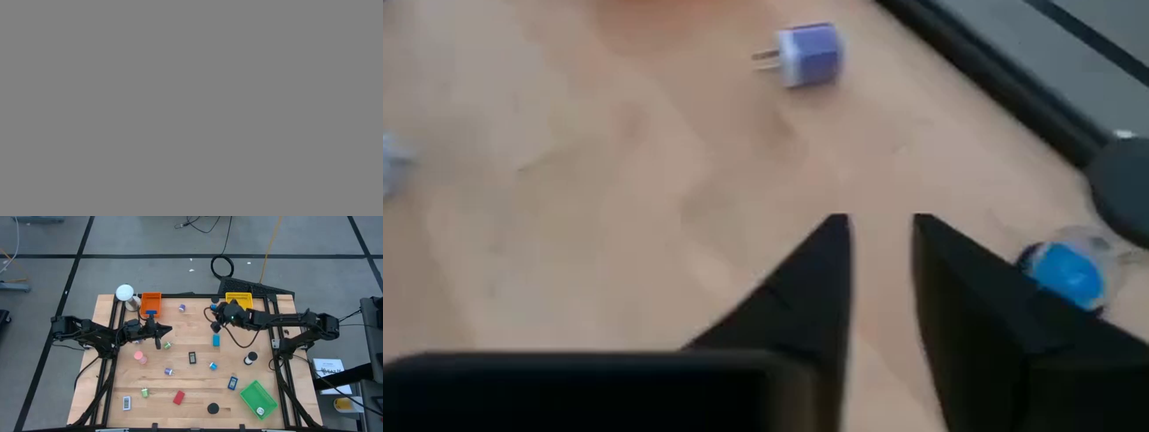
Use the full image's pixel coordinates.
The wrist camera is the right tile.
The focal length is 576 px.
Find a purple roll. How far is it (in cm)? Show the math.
Pixel: (806, 55)
Edges: (753, 55), (841, 55)
Apparent size = 841 - 753 = 88 px
Real size: about 5.5 cm
Distance from the camera = focal length * real size / apparent size = 576 * 5.5 / 88 = 36.0 cm
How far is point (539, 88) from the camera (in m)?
0.338
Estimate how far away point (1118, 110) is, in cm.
145.4
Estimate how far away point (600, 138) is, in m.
0.320
